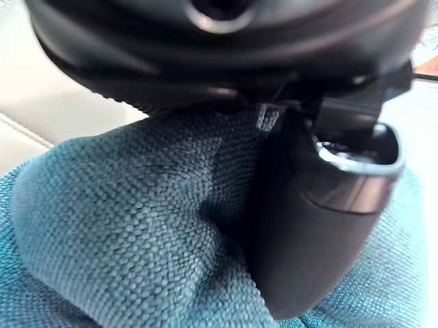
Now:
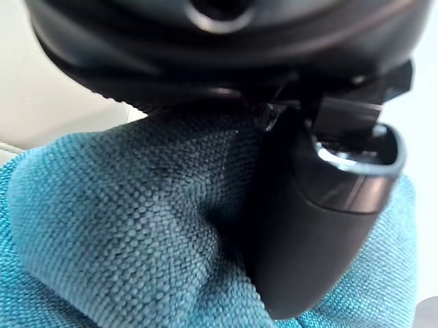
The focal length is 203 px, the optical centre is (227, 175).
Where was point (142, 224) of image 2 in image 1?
moved
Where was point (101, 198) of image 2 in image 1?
moved
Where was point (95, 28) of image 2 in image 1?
on the gripper
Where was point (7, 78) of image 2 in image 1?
[79, 103]
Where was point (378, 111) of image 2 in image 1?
on the gripper
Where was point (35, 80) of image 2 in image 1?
[97, 108]
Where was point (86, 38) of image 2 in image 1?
on the gripper
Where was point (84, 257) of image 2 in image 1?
moved
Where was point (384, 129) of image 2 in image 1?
on the gripper
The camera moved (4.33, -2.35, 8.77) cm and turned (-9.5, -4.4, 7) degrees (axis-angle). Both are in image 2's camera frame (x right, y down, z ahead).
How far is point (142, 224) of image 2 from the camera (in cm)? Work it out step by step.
Same point in image 1: it moved, so can't triangulate
Depth by eye: about 5.1 cm
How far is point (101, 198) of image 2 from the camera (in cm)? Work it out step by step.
Same point in image 1: it moved, so can't triangulate
Depth by eye: about 5.2 cm
